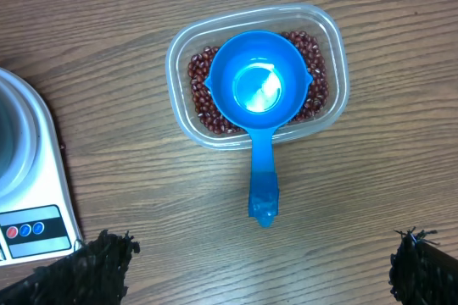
Question: How far should the hand move laterally to line up with the tub at (331, 51)?
Answer: right by 0.059m

Question: How big a vertical shift, in the end effector's frame, aims the gripper at the tub at (331, 51)?
Answer: up by 0.050m

Question: Please estimate the fingertips' distance from the scoop at (259, 85).
Answer: 0.207m

Question: find the forward offset of the tub at (331, 51) from the fingertips along the tool axis
Answer: 0.194m

